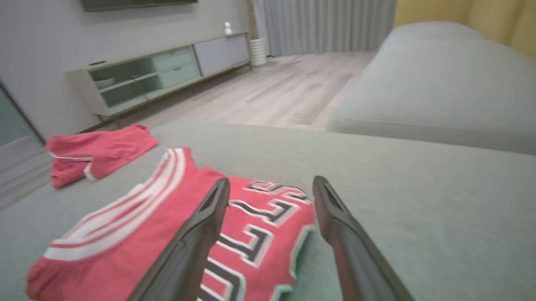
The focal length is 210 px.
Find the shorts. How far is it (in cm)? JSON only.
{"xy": [91, 152], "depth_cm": 34.8}
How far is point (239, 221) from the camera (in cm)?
16.3
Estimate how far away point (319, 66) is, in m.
2.530
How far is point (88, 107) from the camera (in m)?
1.711
